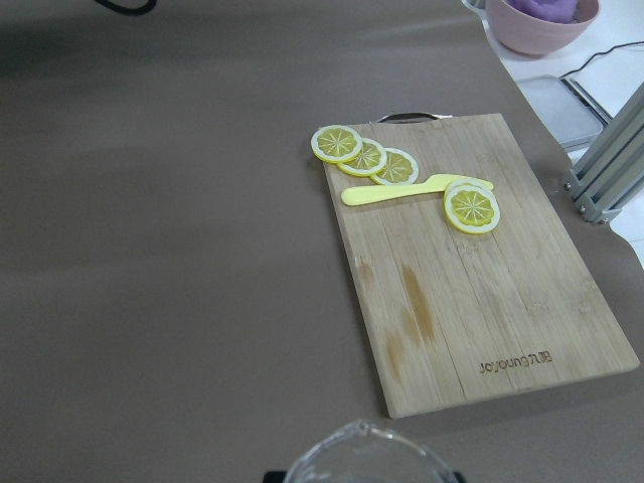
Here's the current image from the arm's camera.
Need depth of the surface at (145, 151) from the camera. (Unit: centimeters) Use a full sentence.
The surface at (145, 151) has a depth from the camera of 52.1 cm.

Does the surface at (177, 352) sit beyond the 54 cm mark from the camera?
No.

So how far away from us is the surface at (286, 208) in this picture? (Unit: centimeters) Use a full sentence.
Along the camera's viewing axis, the surface at (286, 208) is 49.8 cm out.

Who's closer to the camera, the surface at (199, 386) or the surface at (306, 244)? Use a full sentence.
In the comparison between the surface at (199, 386) and the surface at (306, 244), the closer to the camera is the surface at (199, 386).

